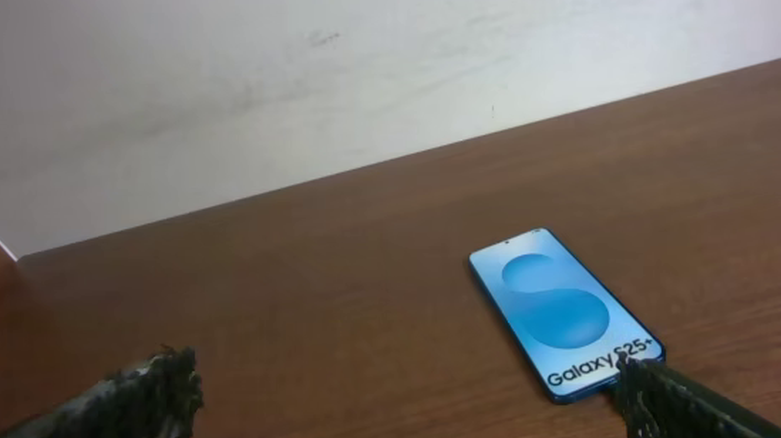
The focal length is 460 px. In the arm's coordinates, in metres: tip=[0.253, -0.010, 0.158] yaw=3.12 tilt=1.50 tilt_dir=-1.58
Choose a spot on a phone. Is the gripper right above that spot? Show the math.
Phone: at (574, 326)
Spot straight below the gripper: below the picture
Offset right in the picture ~ 0.066 m
Offset up in the picture ~ 0.158 m
Picture right, in the arm's axes = (cos(yaw), sin(yaw)) = (cos(3.12), sin(3.12)) = (-1.000, 0.022)
Picture up, in the arm's axes = (-sin(yaw), cos(yaw)) = (-0.022, -1.000)
Move = offset right * picture right + offset up * picture up = 0.066 * (-1.000, 0.022) + 0.158 * (-0.022, -1.000) = (-0.069, -0.157) m
Target = tip + move = (0.253, -0.010) + (-0.069, -0.157) = (0.184, -0.167) m
Distance to move = sqrt((-0.069)**2 + (-0.157)**2) = 0.171 m
Lined up (within 0.02 m)? 0.171 >= 0.02, so no
